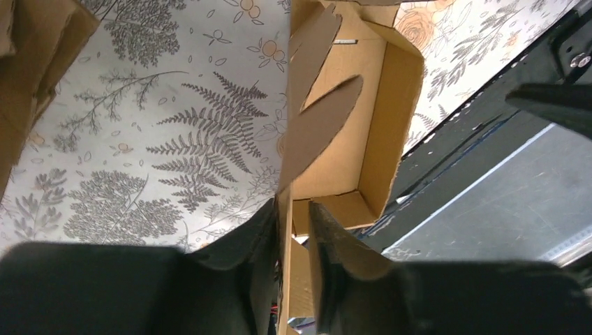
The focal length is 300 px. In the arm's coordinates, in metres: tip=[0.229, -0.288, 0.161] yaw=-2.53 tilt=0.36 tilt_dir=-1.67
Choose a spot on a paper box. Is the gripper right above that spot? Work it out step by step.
Paper box: at (54, 24)
Spot straight below the gripper: (255, 99)
Offset right in the picture ~ -0.110 m
Offset up in the picture ~ 0.073 m
Picture right, in the arm's axes = (cos(yaw), sin(yaw)) = (cos(-2.53), sin(-2.53)) = (-0.819, -0.574)
Picture up, in the arm's axes = (-sin(yaw), cos(yaw)) = (0.574, -0.819)
Move = offset right * picture right + offset up * picture up = -0.110 * (-0.819, -0.574) + 0.073 * (0.574, -0.819) = (0.132, 0.003) m
New position = tip + move = (0.229, -0.288) + (0.132, 0.003) = (0.361, -0.285) m
Distance to move = sqrt(0.132**2 + 0.003**2) = 0.132 m
Lined up (within 0.02 m)? 0.132 >= 0.02, so no
